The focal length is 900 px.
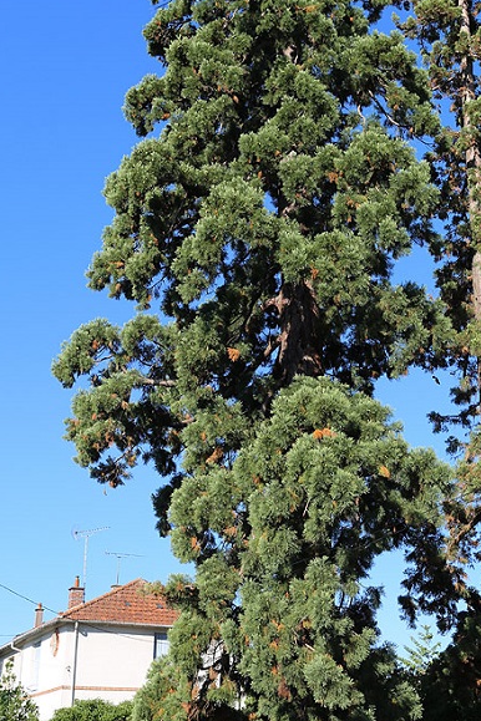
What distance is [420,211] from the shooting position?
15.8 m

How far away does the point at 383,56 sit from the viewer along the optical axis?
1762 cm

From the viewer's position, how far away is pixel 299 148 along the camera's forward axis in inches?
641

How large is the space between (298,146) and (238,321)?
337cm

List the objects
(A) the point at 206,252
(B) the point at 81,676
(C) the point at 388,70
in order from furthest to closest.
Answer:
(B) the point at 81,676
(C) the point at 388,70
(A) the point at 206,252

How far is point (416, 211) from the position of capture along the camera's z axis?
628 inches

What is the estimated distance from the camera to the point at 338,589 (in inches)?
518

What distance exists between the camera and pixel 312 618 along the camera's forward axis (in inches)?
500

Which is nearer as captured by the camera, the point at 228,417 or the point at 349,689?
the point at 349,689

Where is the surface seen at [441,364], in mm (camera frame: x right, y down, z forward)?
(4070, 75, 18047)

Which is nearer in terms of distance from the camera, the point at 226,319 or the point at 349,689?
the point at 349,689

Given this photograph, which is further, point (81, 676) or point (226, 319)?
point (81, 676)

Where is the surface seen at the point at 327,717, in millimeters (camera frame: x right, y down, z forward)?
(1295, 5345, 13400)

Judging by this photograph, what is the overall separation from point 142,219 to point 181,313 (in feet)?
6.46

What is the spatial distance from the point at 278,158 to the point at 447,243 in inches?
177

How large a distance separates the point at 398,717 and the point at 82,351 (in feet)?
28.8

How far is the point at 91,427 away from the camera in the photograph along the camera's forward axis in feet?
55.2

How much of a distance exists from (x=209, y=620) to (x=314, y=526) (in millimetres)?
2980

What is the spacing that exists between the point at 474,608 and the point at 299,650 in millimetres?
5675

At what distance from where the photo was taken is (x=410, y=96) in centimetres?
1778

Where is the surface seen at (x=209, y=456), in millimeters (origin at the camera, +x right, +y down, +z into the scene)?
(-528, 1668, 15694)

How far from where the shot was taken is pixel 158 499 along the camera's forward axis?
18.4 meters

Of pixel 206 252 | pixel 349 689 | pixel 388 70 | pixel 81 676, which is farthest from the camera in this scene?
pixel 81 676
